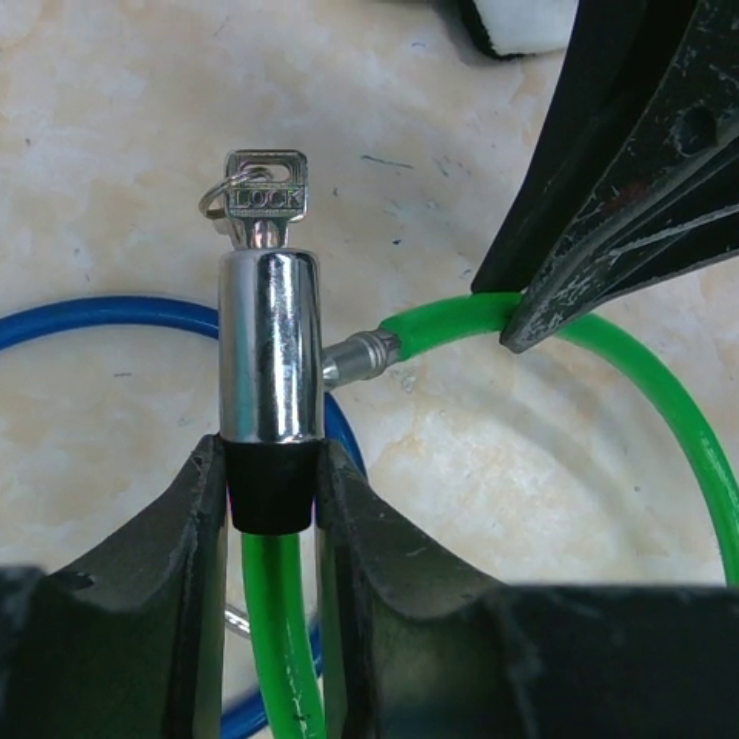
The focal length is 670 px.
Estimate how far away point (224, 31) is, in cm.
30.8
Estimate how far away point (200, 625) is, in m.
0.092
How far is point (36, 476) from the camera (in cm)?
25.8
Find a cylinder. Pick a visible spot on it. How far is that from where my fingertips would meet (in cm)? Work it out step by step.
Where the fingertips would meet: at (274, 456), depth ≈ 14.9 cm
Cylinder: at (270, 334), depth ≈ 13.4 cm
Ahead = object depth - fingertip depth = 13.4 - 14.9 = -1.5 cm
Right of the fingertips ≈ -0.1 cm
Down from the fingertips ≈ -2.6 cm
Total distance = √(ahead² + right² + down²) = √((-1.5)² + (-0.1)² + (-2.6)²) = 3.0 cm
